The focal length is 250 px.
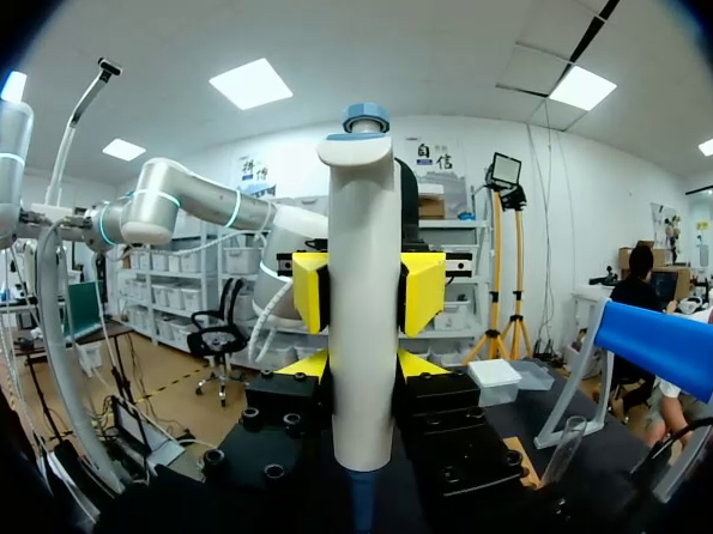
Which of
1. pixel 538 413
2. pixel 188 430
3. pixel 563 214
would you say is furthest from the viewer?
pixel 563 214

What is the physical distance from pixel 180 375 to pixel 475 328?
2.685 metres

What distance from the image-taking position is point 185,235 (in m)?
2.257

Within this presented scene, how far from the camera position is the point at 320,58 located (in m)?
1.449

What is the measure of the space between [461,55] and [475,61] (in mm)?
132

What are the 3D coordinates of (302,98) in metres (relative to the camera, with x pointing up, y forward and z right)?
(1.626, 2.024, -0.538)

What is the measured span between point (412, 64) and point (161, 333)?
12.859ft

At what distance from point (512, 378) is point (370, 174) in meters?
0.577

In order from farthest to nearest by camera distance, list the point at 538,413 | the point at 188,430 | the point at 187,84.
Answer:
the point at 187,84, the point at 188,430, the point at 538,413

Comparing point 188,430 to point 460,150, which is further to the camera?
point 460,150

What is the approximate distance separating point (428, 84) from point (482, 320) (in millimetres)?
2145

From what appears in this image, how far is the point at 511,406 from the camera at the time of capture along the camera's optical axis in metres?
0.426

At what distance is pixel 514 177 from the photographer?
1523 mm

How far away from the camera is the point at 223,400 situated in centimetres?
151.5

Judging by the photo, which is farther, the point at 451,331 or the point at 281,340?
the point at 281,340

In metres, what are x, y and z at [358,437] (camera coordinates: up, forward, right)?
(-0.069, 0.086, 0.000)

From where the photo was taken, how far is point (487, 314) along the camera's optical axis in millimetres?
1964

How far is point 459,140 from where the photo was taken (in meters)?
2.212

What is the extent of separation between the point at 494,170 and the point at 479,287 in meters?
1.060

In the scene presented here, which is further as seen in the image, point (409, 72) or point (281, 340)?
point (281, 340)

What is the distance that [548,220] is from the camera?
204.8cm

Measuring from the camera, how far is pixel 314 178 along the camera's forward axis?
2.489m

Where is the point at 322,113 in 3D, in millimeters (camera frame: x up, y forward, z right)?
(1628, 2314, -368)
